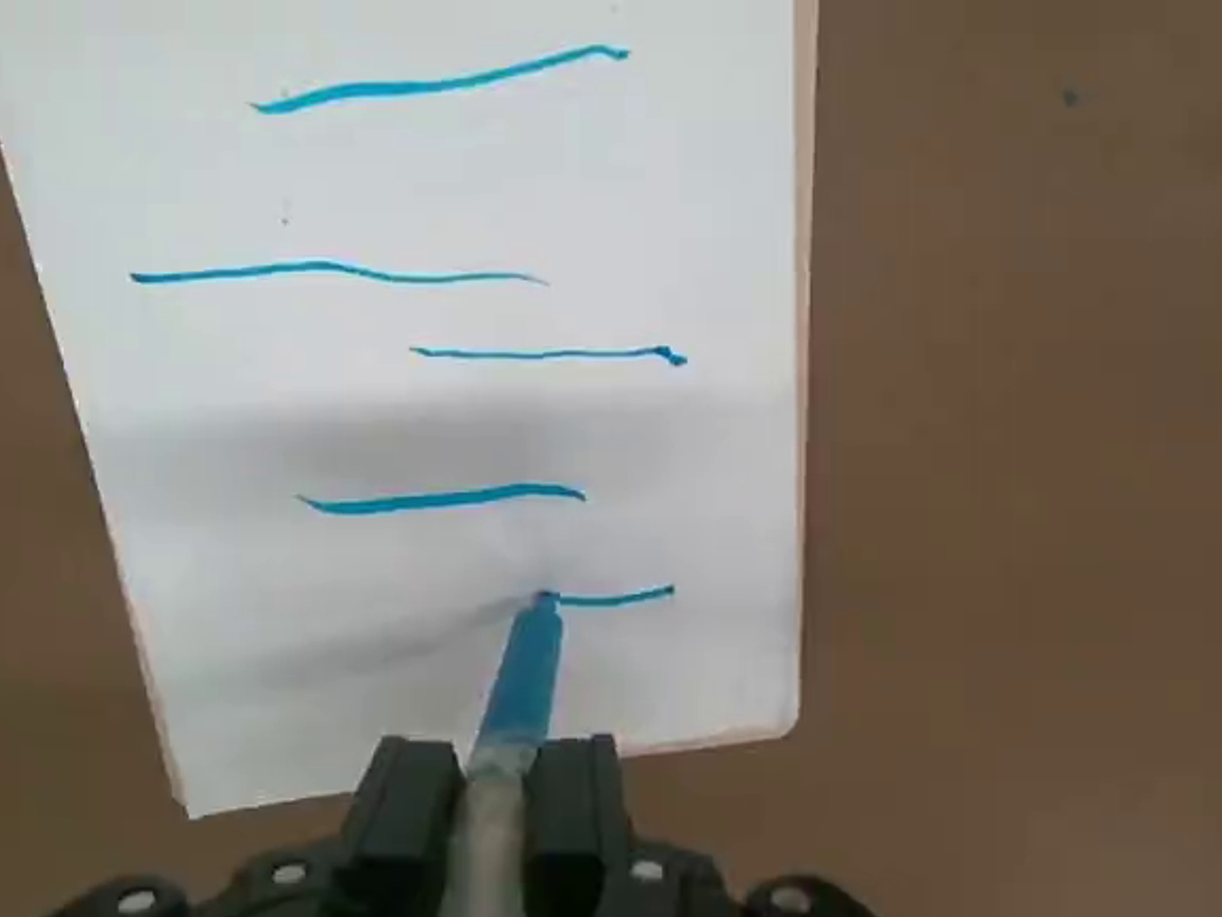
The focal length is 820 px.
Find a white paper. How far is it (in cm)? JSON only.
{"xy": [304, 635], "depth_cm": 26.8}
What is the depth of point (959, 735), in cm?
31.5
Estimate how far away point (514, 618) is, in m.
0.275
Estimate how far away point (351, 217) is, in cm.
23.2
